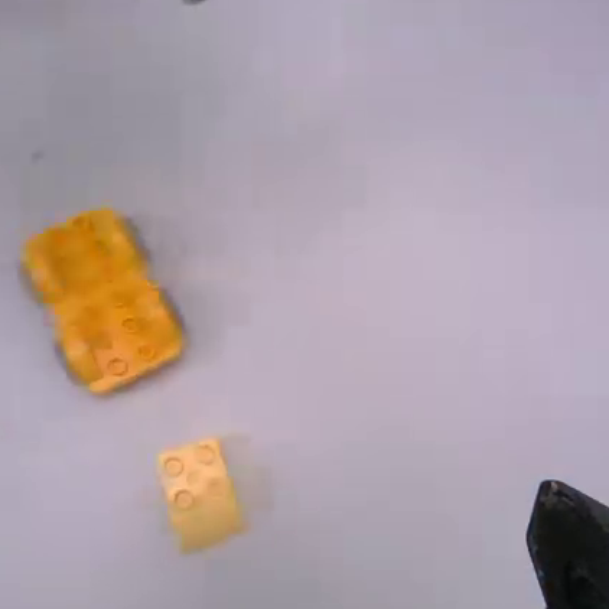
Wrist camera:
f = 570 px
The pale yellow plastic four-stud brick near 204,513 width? 3.2 cm
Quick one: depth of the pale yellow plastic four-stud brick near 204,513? 27.2 cm
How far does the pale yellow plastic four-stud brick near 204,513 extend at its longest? 5.0 cm
